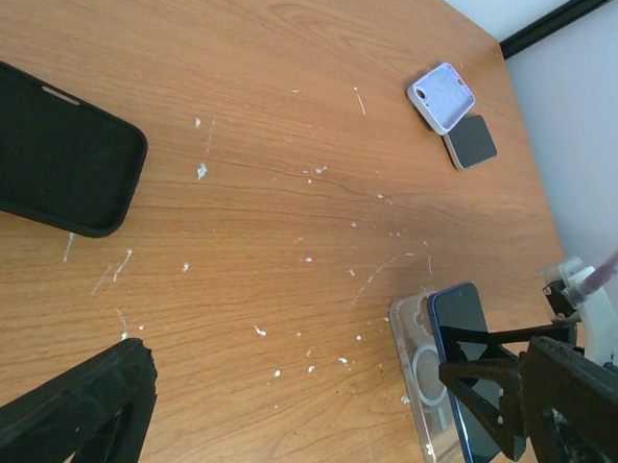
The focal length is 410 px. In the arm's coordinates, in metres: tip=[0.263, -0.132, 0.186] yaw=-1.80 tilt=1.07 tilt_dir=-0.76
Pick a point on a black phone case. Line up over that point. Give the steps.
Black phone case: at (73, 160)
Where the gripper would land: (110, 383)
Offset right in the picture ≈ -0.047 m
Offset up in the picture ≈ 0.116 m
Picture right, in the arm's axes = (cos(yaw), sin(yaw)) = (cos(-1.80), sin(-1.80)) = (-0.227, -0.974)
Picture up, in the arm's axes = (-sin(yaw), cos(yaw)) = (0.974, -0.227)
Move = offset right × picture right + offset up × picture up = -0.047 × (-0.227, -0.974) + 0.116 × (0.974, -0.227) = (0.124, 0.019) m
New position = tip + move = (0.263, -0.132) + (0.124, 0.019) = (0.387, -0.113) m
Length of the move = √(0.124² + 0.019²) = 0.125 m
Lined up before moving (within 0.02 m)? 0.125 ≥ 0.02, so no
